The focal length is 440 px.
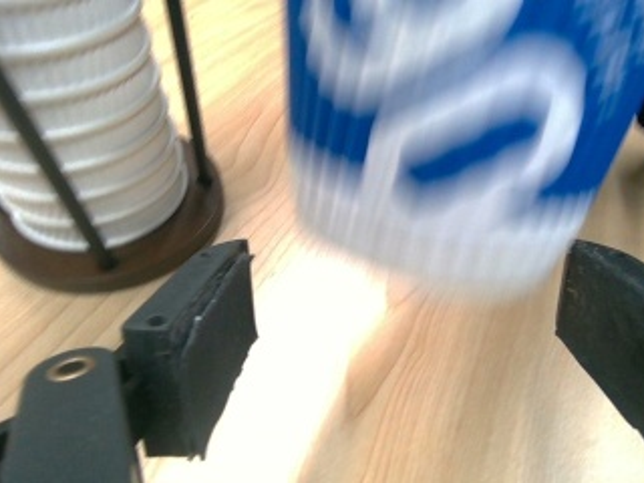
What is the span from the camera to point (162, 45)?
1.136ft

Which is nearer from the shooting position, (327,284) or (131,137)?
(131,137)

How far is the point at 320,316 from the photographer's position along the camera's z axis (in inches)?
7.90

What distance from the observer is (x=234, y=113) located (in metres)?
0.297

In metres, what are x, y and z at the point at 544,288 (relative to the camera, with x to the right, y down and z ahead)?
(0.115, 0.024, 0.216)

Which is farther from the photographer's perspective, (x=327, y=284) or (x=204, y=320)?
(x=327, y=284)

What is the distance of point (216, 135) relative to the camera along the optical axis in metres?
0.282

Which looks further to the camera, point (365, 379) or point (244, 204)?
point (244, 204)

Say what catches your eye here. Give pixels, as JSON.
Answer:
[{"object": "blurred cup", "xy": [467, 129]}]

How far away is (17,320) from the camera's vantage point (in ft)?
0.637

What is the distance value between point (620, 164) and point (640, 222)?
0.056 m

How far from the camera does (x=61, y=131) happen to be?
157 millimetres

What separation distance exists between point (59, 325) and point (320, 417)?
0.385 ft

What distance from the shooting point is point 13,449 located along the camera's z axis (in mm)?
52

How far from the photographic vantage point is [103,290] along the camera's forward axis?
20.3cm

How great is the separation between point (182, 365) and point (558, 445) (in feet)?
0.537

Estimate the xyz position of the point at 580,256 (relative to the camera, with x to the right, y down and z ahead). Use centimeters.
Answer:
(5.4, 0.3, 8.6)
